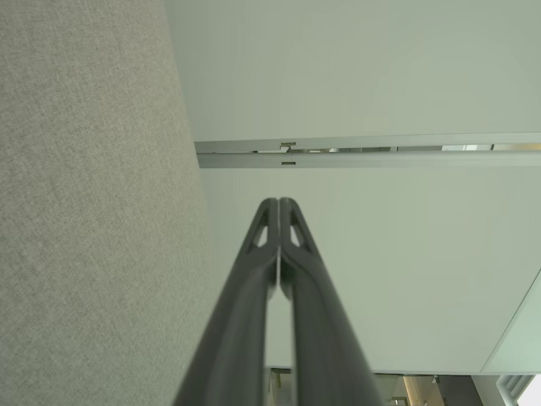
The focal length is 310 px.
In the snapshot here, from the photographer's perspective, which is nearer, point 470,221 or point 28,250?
point 28,250

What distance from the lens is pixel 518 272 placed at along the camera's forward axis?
0.926 metres

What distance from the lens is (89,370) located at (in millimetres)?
214

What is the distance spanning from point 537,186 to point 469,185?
17.6cm

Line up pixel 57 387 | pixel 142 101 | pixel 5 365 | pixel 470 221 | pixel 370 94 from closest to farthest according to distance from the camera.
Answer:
pixel 5 365 → pixel 57 387 → pixel 142 101 → pixel 370 94 → pixel 470 221

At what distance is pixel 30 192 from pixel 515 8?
79.7 centimetres

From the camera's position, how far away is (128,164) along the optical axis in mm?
257

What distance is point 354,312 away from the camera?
1.055m

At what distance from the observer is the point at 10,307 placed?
6.17 inches

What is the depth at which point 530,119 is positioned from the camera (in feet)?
2.158

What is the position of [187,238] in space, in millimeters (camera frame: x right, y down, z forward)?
(-104, 45, 383)

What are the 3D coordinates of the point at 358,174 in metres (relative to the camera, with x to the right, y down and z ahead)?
(0.225, -0.073, 0.765)

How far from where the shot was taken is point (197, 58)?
62.9 cm

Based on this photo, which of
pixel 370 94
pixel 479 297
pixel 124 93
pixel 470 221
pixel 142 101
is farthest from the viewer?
pixel 479 297

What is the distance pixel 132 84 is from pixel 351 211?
67.6 cm

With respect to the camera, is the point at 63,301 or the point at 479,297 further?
the point at 479,297

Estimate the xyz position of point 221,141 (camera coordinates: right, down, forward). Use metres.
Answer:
(-0.116, -0.152, 0.734)

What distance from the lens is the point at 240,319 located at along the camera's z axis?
2.44 inches

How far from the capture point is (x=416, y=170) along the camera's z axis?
0.751 m

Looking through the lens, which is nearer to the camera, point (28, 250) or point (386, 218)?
point (28, 250)

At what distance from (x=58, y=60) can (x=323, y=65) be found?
539 millimetres

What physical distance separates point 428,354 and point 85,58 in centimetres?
140.6

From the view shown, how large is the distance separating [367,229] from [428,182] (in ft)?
0.661
